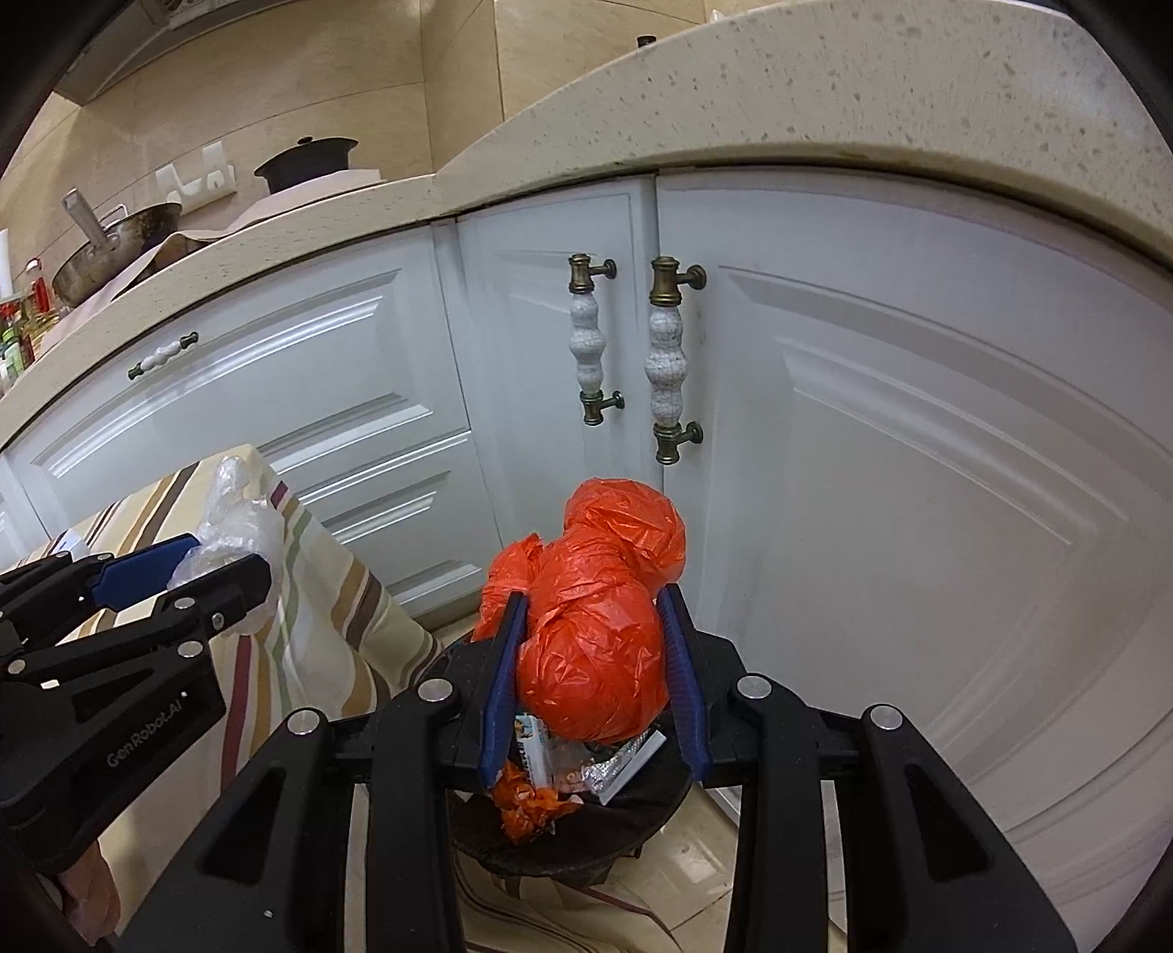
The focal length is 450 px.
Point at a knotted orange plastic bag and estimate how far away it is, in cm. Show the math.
Location: (624, 507)
Endpoints: (579, 485), (684, 563)
Apparent size = sqrt((684 - 579)^2 + (563 - 485)^2) = 131 px
Actual size: about 4.1 cm
Distance from the camera = focal length * actual size / apparent size = 450 * 4.1 / 131 = 14.1 cm
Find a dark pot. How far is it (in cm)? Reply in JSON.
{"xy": [315, 157], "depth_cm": 49.1}
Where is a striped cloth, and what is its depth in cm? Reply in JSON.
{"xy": [339, 646], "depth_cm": 31.9}
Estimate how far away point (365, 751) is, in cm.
6.2
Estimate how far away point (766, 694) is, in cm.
7.3
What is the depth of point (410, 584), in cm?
73.5
